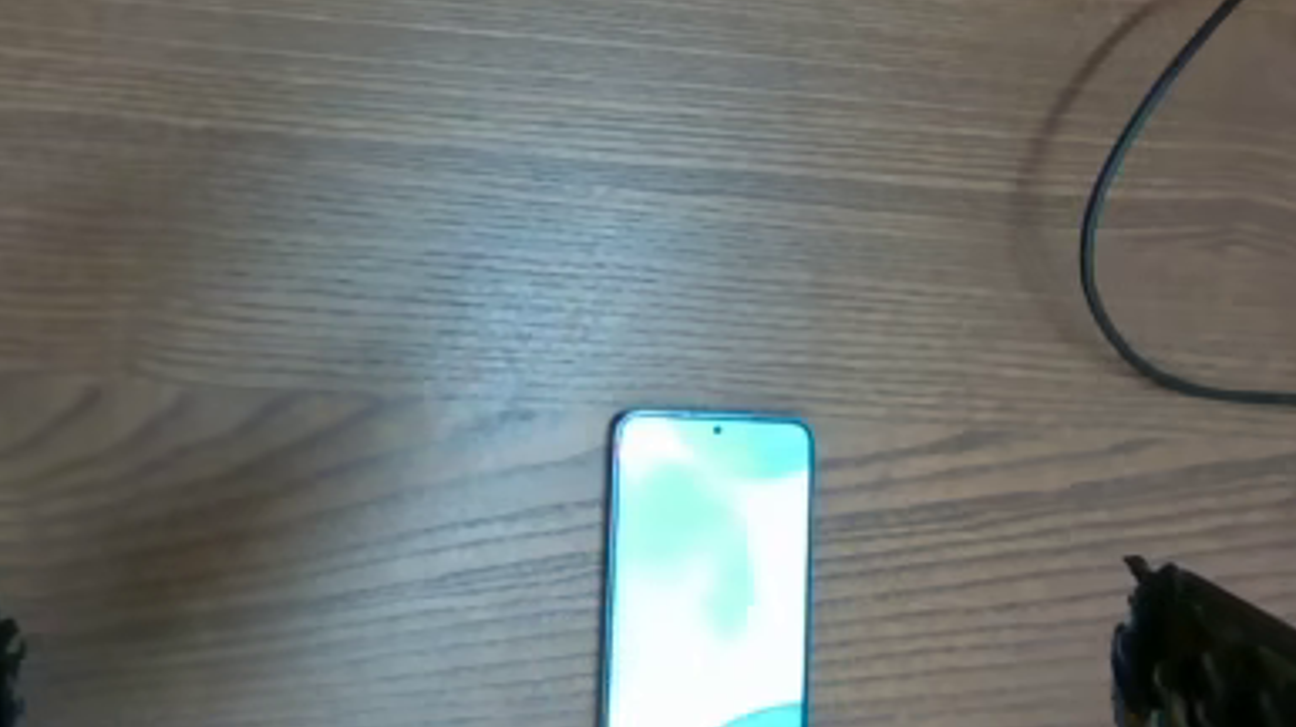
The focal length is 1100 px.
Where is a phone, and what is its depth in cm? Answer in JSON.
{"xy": [715, 472], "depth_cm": 39.2}
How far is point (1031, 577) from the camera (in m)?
0.422
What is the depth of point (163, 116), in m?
0.376
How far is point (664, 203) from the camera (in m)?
0.408
